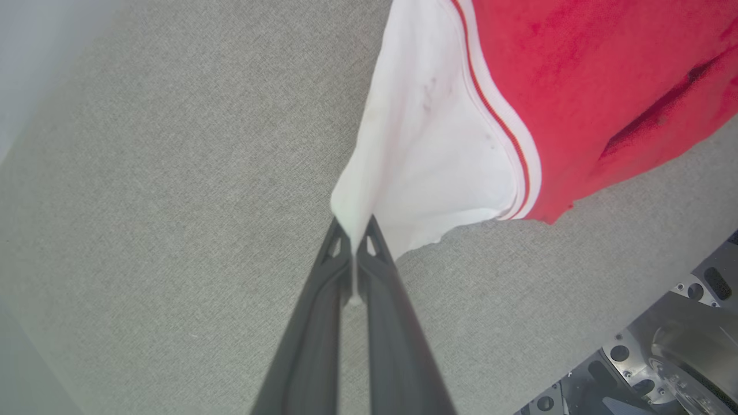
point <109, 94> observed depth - 24 cm
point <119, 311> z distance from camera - 24 cm
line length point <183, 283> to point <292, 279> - 10 cm
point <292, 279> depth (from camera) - 22 cm
